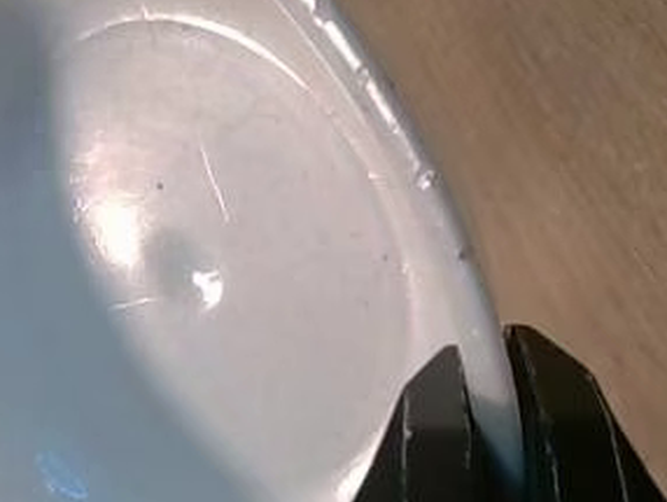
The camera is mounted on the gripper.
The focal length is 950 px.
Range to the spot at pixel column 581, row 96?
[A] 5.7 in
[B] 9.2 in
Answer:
B
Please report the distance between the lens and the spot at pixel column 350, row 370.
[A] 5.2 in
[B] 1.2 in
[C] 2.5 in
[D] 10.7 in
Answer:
A
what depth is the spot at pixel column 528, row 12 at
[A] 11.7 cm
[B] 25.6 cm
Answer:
B
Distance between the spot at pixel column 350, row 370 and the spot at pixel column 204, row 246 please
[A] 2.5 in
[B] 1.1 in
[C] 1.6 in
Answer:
B
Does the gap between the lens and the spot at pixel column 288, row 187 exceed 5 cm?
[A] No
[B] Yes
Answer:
B
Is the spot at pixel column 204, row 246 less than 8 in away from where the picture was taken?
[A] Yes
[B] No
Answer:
A
